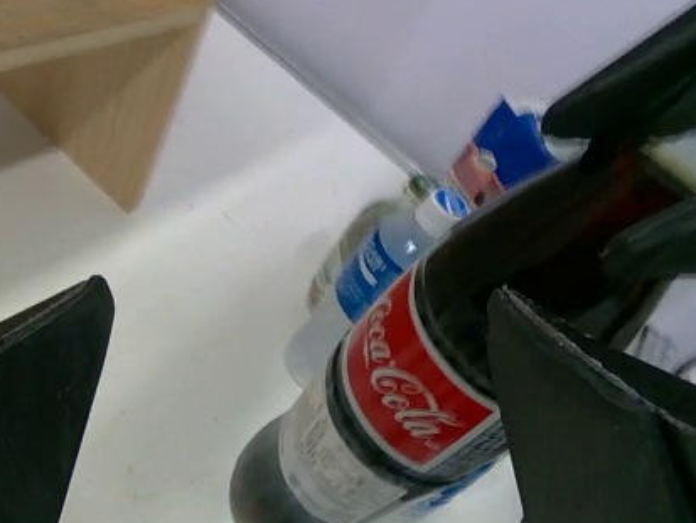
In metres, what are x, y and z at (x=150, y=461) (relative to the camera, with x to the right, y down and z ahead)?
(-0.135, 0.136, 0.453)

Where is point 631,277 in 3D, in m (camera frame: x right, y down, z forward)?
(0.060, 0.003, 0.142)

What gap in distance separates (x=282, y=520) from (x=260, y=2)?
82.3 centimetres

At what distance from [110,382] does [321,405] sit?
0.31m

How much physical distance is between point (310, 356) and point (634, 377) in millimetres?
451

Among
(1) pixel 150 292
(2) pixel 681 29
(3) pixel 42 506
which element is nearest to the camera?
(3) pixel 42 506

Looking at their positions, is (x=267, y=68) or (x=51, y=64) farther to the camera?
(x=267, y=68)

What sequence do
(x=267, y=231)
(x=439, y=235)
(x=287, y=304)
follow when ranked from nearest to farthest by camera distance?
(x=439, y=235) < (x=287, y=304) < (x=267, y=231)

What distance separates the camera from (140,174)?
0.55m

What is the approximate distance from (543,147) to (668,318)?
425mm

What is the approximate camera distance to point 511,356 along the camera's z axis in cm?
13.3

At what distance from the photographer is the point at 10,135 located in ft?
1.87

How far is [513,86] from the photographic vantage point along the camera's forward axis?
79.2cm

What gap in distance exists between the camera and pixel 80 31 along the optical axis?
0.36 metres

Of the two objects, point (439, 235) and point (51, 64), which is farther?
point (51, 64)

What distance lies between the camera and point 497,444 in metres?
0.19

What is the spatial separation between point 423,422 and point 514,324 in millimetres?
66

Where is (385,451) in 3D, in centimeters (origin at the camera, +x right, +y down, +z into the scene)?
(1.1, 5.5, 19.6)

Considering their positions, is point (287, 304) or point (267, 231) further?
point (267, 231)

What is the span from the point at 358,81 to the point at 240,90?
7.47 inches

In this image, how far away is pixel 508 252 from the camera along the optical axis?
0.16 m

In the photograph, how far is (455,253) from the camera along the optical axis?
17.6cm

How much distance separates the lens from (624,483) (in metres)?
0.09
